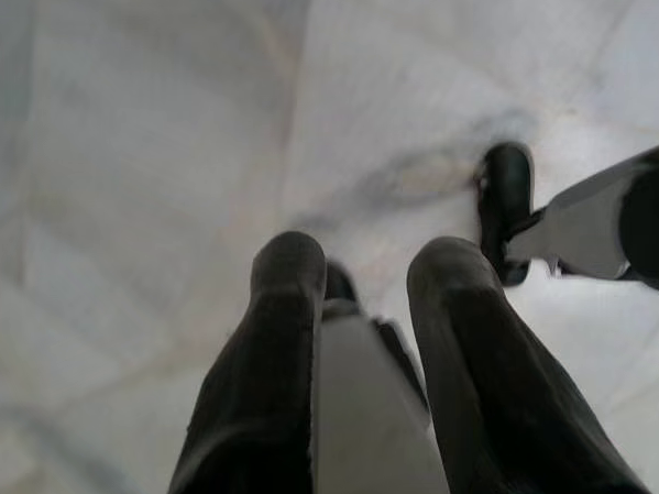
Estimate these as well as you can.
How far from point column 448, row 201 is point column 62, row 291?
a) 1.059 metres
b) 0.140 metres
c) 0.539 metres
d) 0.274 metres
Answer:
c) 0.539 metres
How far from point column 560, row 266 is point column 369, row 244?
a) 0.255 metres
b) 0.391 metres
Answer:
a) 0.255 metres
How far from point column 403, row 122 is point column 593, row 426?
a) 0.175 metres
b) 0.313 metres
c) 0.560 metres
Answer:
c) 0.560 metres
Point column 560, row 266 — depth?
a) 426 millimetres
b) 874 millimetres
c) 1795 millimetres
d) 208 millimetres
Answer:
a) 426 millimetres
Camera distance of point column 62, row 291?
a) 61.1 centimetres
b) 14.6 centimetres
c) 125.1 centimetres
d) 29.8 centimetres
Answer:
a) 61.1 centimetres
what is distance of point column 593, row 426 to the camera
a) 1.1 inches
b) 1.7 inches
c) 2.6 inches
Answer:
c) 2.6 inches
